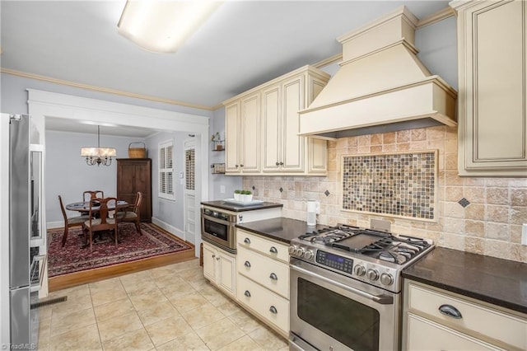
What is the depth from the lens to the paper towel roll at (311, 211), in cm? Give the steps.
Opposite edges: (311, 200), (311, 226)
Real size across the view ≈ 25.2 cm
Size in pixels = 226 - 200 = 26 px
Focal length ≈ 260 px
Depth = focal length * real size / size in pixels = 260 * 25.2 / 26 = 252.0 cm
